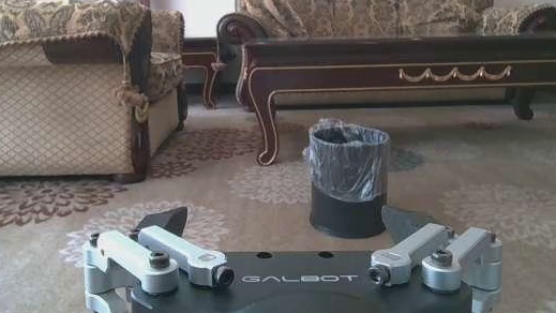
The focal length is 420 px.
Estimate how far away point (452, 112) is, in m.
2.71
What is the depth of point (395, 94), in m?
2.85
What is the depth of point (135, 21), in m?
1.38
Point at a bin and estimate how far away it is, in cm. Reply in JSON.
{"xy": [348, 178], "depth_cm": 109.6}
